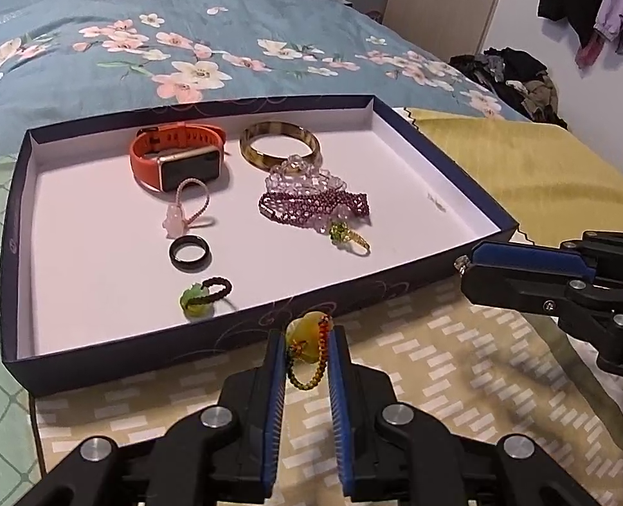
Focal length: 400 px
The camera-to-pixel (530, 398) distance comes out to 18.6 centimetres.
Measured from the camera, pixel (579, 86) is 133.2 centimetres away.
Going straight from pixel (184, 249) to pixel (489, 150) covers 33.9 centimetres.
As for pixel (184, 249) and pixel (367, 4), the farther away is pixel (367, 4).
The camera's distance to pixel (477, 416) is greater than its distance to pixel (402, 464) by 10.5 centimetres.
